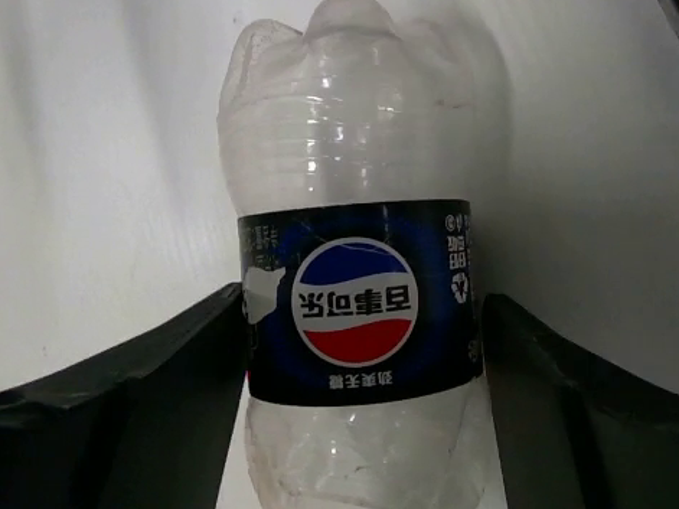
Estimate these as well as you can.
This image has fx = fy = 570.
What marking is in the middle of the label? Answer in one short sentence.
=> There is a round red, white and blue logo with Chinese characters across it.
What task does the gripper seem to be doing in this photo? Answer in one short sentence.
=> It seems to be grasping a plastic bottle.
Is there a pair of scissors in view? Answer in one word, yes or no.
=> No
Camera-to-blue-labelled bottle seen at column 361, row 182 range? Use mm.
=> About 120 millimetres
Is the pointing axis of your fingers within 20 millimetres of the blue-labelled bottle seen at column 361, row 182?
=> No
